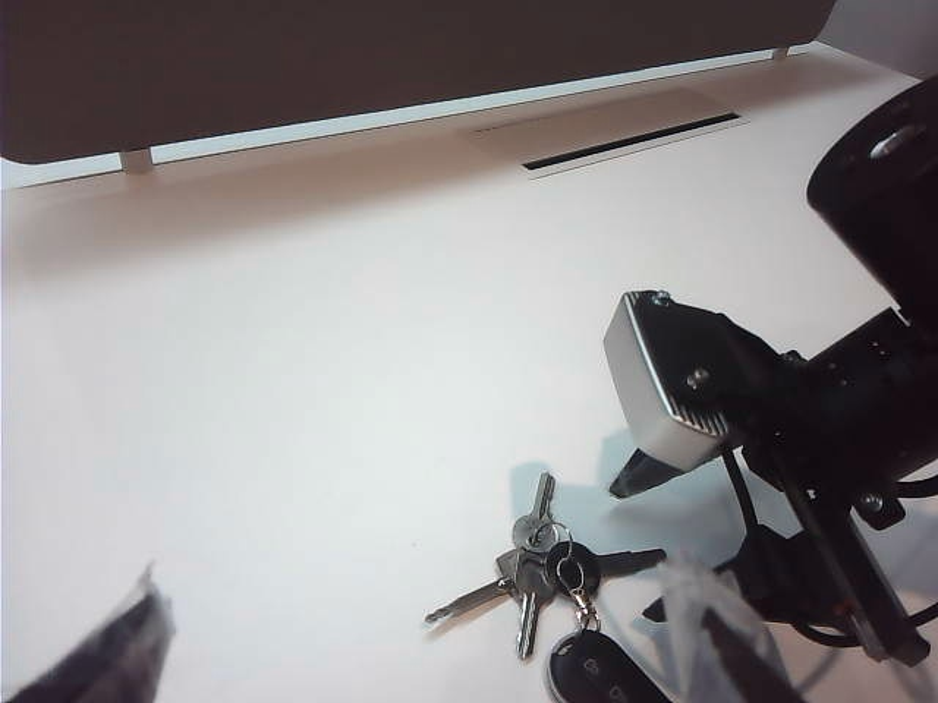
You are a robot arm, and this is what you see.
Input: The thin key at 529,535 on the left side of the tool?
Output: No
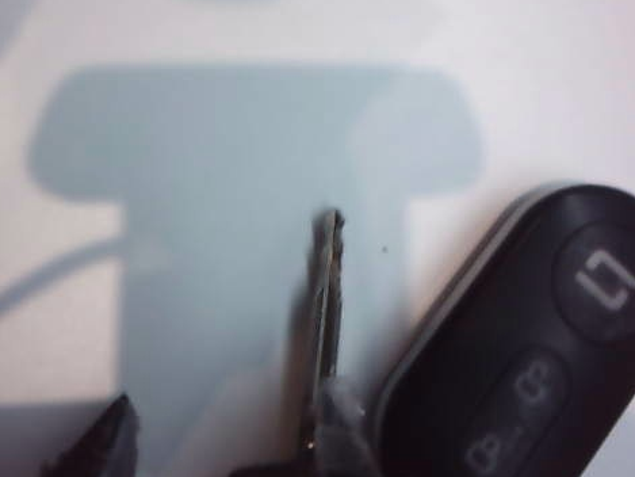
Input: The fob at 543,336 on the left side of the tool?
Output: No
